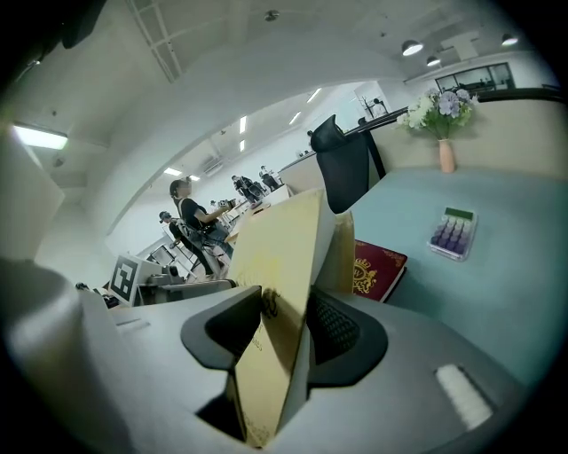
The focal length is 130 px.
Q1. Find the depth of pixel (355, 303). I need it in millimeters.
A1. 63mm

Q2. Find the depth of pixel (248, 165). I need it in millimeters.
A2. 4955mm

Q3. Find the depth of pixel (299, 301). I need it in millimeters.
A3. 83mm

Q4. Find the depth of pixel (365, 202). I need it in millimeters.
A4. 492mm

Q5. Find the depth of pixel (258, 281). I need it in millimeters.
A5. 110mm

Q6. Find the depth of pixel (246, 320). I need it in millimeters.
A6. 74mm

